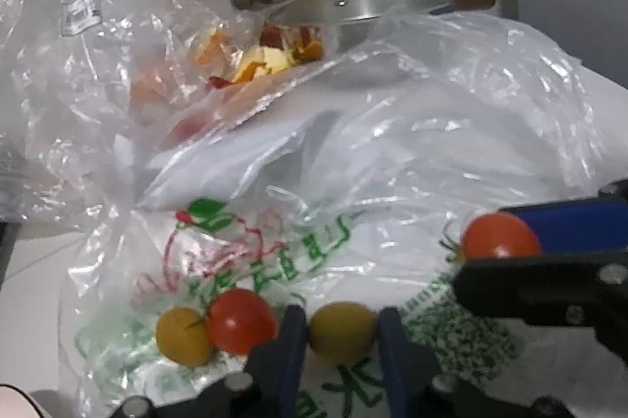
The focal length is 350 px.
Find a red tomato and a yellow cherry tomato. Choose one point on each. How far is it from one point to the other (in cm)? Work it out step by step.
Red tomato: at (499, 236), depth ~ 9.8 cm
Yellow cherry tomato: at (342, 331), depth ~ 11.3 cm
Offset across the image ~ 5.8 cm
Depth offset = 11.3 - 9.8 = 1.5 cm
Straight-line distance = sqrt(offset across the image**2 + depth offset**2) = sqrt(5.8**2 + 1.5**2) = 6.0 cm
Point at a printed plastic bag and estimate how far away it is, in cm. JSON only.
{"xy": [319, 408], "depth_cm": 11.8}
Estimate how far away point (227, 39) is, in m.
0.298
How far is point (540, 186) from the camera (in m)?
0.147
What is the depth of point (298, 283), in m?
0.155
